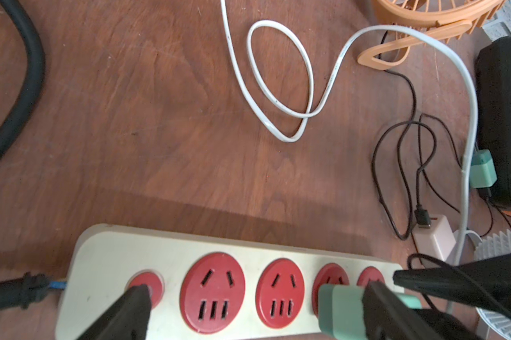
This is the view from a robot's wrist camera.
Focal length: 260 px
Operator: If the end effector should aim straight at the mint-green plug, what in-plane move is needed?
A: right by 5.0 cm / down by 7.4 cm
B: left by 5.0 cm / up by 7.4 cm
C: right by 5.0 cm / up by 7.4 cm
D: left by 5.0 cm / down by 7.4 cm
Robot: A
Operator: Is the cream power strip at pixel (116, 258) leftward or rightward of the gripper?
A: left
B: right
Robot: A
Operator: Tool tip moves 1.9 cm along its heading. Still short of the mint-green plug afterwards?
A: No
B: Yes
Robot: B
